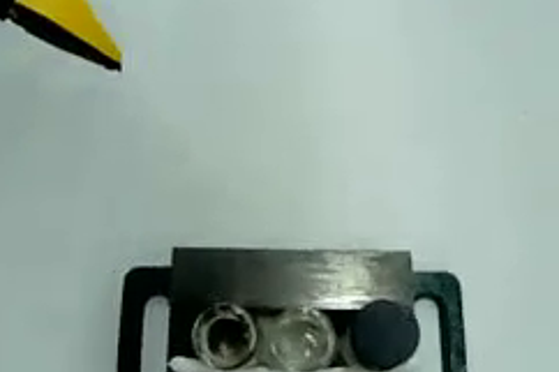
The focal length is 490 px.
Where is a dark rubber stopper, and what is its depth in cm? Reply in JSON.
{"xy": [382, 338], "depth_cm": 12.6}
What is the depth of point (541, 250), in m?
0.210
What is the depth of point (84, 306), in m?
0.184
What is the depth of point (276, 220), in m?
0.207
